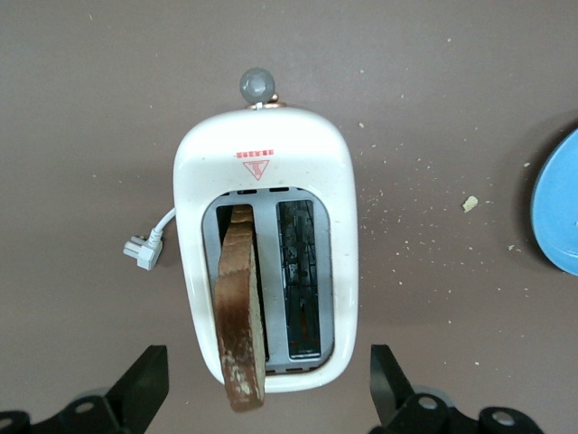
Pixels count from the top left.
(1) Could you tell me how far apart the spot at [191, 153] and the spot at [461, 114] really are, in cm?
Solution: 30.0 cm
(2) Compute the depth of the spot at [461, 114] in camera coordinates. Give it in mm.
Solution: Around 377 mm.
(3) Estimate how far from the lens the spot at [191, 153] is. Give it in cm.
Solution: Roughly 22.4 cm.
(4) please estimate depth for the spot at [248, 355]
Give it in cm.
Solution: It's about 19.2 cm away.
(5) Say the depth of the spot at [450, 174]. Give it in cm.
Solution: It's 39.5 cm away.
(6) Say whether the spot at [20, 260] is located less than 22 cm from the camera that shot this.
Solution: no
